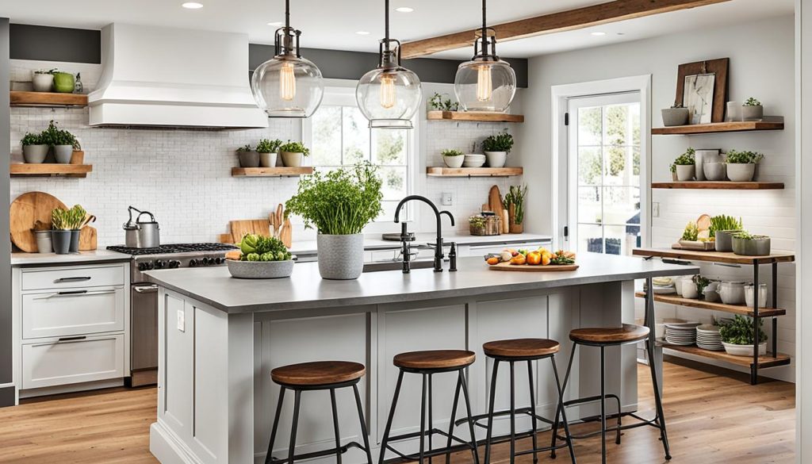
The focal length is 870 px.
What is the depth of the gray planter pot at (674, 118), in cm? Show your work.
Edge pixels: (661, 115), (688, 115)
True span ~ 21.2 cm
Span in the image = 688 - 661 = 27 px
Distance = focal length * true span / span in the image = 870 * 21.2 / 27 = 683.1 cm
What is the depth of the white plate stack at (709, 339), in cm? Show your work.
Edge pixels: (695, 337), (721, 337)
True span ~ 19.0 cm
Span in the image = 721 - 695 = 26 px
Distance = focal length * true span / span in the image = 870 * 19.0 / 26 = 635.8 cm
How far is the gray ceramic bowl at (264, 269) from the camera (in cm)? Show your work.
Edge pixels: (227, 269), (293, 269)
True span ~ 34.6 cm
Span in the image = 293 - 227 = 66 px
Distance = focal length * true span / span in the image = 870 * 34.6 / 66 = 456.1 cm
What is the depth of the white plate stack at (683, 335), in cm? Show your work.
Edge pixels: (663, 334), (696, 333)
True span ~ 25.0 cm
Span in the image = sqrt((696 - 663)**2 + (334 - 333)**2) = 33 px
Distance = focal length * true span / span in the image = 870 * 25.0 / 33 = 659.1 cm
